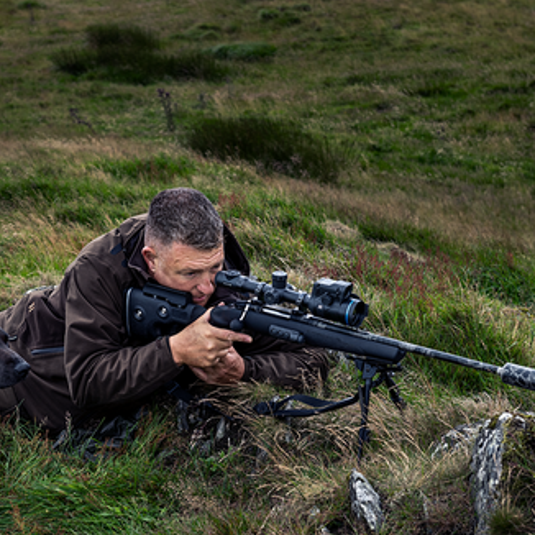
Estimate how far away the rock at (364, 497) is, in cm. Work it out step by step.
Edges: (357, 470), (372, 531)
Real span ≈ 26.3 cm
Span in the image = √((372 - 357)² + (531 - 470)²) = 63 px
Focal length ≈ 620 px
Depth = focal length · real span / span in the image = 620 · 26.3 / 63 = 258.8 cm
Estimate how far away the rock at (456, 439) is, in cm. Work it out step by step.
Edges: (432, 457), (481, 425)
Real span ≈ 28.1 cm
Span in the image = √((481 - 432)² + (457 - 425)²) = 59 px
Depth = focal length · real span / span in the image = 620 · 28.1 / 59 = 295.3 cm
